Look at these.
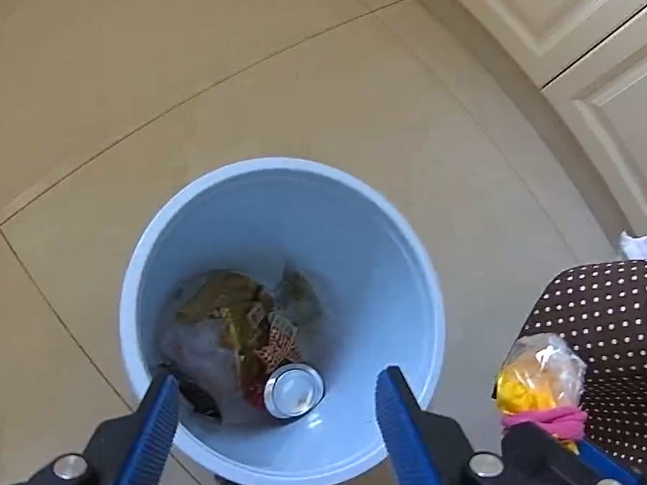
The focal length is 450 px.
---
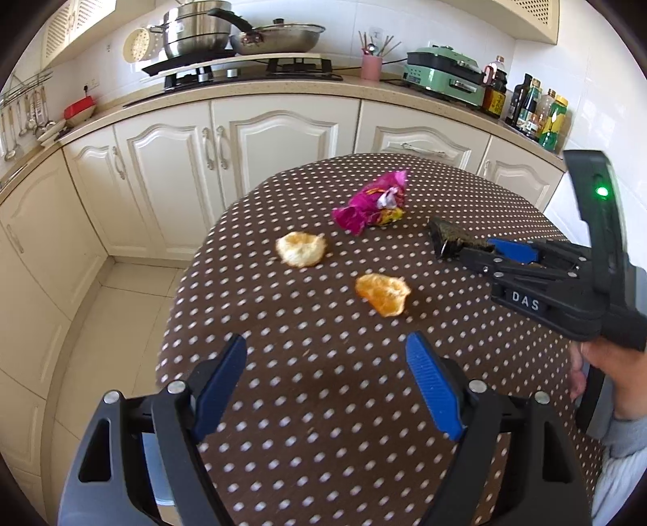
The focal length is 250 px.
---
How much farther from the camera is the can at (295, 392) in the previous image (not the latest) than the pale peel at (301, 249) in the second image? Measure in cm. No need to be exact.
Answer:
25 centimetres
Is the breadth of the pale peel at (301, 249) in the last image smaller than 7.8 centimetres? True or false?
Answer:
True
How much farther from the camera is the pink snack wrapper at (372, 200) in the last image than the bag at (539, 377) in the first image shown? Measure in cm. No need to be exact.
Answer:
6 centimetres
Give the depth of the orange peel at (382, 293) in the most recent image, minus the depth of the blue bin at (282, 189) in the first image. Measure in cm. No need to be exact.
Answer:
-19 centimetres
